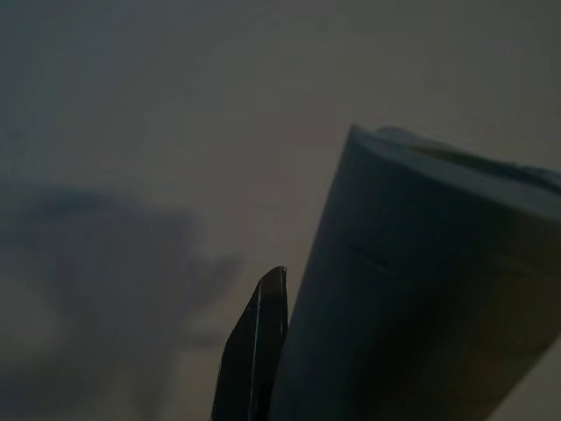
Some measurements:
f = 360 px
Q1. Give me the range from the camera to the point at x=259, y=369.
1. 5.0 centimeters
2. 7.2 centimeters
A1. 2

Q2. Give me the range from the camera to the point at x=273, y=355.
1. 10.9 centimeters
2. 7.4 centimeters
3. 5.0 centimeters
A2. 2

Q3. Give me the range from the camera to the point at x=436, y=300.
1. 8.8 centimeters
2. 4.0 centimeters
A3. 1

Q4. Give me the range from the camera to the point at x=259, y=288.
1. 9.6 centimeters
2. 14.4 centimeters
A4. 1

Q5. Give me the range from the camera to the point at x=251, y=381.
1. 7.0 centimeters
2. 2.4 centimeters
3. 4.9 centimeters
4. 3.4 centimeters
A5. 1

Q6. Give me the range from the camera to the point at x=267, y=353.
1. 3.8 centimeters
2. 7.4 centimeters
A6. 2

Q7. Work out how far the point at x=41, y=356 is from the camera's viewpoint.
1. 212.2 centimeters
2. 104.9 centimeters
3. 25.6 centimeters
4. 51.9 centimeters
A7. 3

